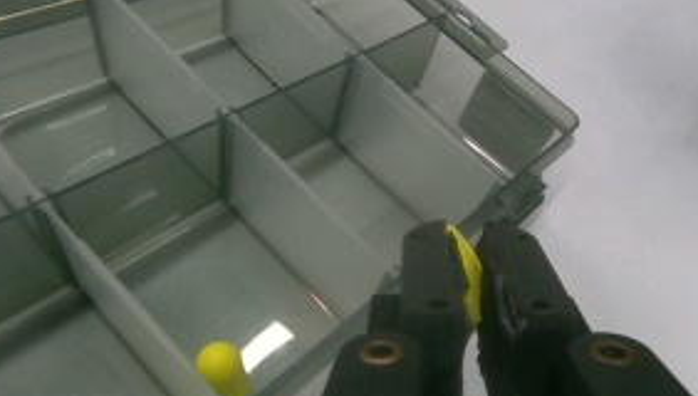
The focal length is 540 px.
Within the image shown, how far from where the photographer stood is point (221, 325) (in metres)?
0.156

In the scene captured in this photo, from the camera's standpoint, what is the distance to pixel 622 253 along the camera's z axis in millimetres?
205

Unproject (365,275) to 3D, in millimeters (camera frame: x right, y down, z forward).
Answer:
(5, 20, 138)

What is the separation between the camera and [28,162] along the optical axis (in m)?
0.175

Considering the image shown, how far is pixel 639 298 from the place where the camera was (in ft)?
0.634

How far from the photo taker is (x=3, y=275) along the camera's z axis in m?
0.131

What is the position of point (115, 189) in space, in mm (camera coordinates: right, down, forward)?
(-55, -2, 136)

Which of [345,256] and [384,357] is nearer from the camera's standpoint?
[384,357]

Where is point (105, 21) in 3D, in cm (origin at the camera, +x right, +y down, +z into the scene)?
(-7.2, -5.2, 17.4)

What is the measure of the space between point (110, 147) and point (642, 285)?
19.8cm

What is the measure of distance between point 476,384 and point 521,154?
0.288ft

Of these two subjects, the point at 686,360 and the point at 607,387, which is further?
the point at 686,360

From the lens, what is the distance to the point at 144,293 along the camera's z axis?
157 millimetres

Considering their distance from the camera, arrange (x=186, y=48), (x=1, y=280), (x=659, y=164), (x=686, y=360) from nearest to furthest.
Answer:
1. (x=1, y=280)
2. (x=686, y=360)
3. (x=186, y=48)
4. (x=659, y=164)

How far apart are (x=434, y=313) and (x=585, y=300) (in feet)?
0.455

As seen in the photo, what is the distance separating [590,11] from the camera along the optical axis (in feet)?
1.010

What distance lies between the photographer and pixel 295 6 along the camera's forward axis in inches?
7.30

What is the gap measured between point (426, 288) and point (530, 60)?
0.721ft

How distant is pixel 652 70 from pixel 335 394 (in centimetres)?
30.0

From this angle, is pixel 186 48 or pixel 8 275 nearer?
pixel 8 275

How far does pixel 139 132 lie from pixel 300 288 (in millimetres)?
76

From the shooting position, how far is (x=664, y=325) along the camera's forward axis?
18.8 cm

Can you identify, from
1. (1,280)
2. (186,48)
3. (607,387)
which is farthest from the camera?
(186,48)
